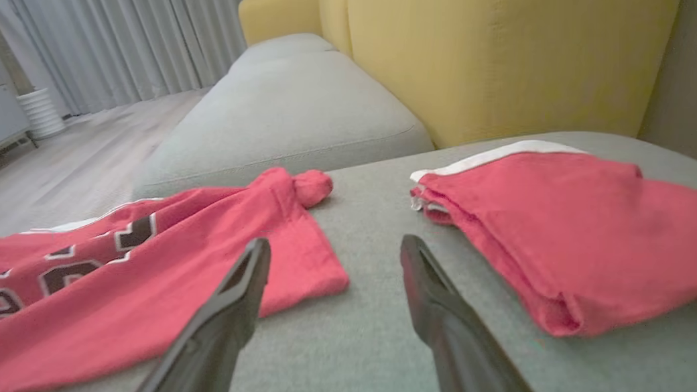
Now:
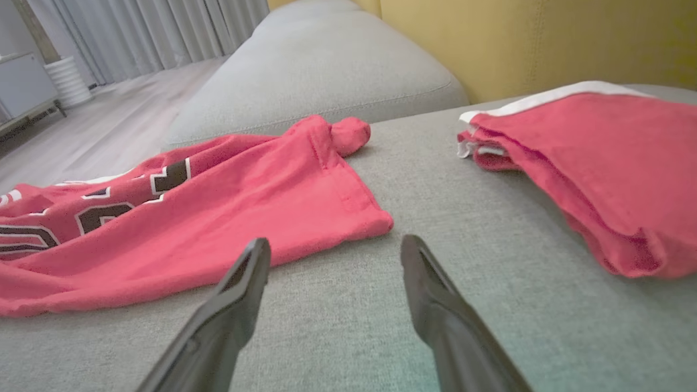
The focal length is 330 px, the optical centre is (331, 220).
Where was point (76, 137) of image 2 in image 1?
[47, 169]
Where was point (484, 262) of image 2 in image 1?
hidden
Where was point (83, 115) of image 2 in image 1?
[55, 146]
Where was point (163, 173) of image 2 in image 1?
[128, 229]
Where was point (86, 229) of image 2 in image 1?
[51, 289]
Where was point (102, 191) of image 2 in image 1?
[67, 250]
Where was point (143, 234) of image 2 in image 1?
[106, 293]
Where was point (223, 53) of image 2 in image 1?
[201, 86]
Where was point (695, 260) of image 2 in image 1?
[612, 320]
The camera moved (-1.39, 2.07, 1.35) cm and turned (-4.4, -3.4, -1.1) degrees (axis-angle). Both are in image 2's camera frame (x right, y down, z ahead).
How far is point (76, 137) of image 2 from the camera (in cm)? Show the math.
In image 1: (47, 169)
Lens distortion: too large to triangulate
Depth ≈ 197.9 cm
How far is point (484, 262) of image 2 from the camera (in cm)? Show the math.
In image 1: hidden, so can't triangulate
Depth ≈ 17.0 cm
